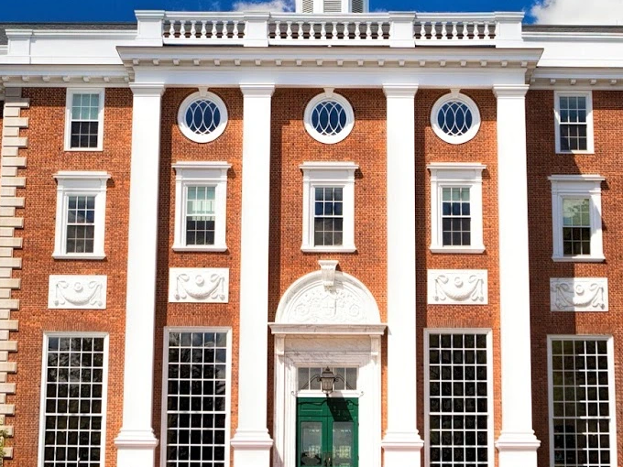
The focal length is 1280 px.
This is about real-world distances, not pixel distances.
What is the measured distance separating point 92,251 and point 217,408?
5453 mm

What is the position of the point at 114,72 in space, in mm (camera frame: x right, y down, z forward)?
(-5411, -4408, 34849)

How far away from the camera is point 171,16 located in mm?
35045

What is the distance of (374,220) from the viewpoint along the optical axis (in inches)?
1334

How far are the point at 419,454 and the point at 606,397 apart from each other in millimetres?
5438

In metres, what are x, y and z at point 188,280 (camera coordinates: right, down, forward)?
(-3.23, 1.23, 33.68)

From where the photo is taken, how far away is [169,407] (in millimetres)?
33288

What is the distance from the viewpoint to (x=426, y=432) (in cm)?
3295

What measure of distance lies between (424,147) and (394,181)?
1.33 m

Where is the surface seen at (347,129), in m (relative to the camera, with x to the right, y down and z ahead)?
(0.98, -2.81, 34.35)

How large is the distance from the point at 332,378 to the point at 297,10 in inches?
591

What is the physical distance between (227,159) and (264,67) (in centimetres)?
269

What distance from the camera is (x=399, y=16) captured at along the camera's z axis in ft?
114

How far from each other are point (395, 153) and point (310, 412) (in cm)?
716

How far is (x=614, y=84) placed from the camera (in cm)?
3501

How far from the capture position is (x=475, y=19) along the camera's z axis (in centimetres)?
3502

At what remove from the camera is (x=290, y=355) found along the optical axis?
33.4 meters

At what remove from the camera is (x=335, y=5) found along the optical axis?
41432 mm
